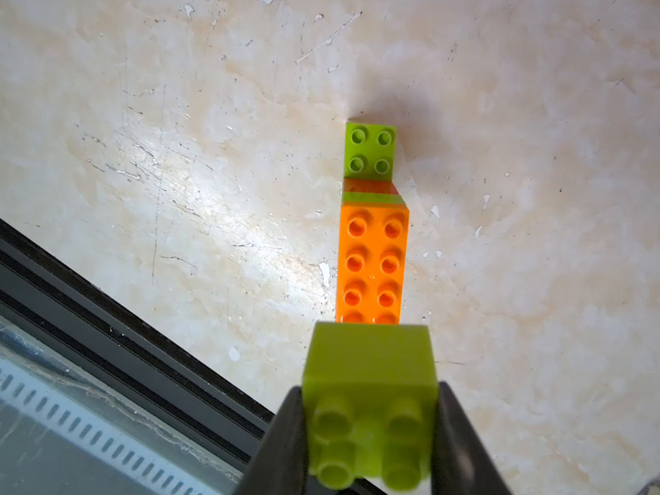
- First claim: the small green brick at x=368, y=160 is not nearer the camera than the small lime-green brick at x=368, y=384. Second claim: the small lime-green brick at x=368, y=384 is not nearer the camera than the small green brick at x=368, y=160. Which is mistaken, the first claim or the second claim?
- The second claim.
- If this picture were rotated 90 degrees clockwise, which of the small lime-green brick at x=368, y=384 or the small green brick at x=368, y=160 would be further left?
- The small lime-green brick.
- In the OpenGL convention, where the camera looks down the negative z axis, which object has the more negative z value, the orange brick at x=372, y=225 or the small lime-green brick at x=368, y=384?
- The orange brick.
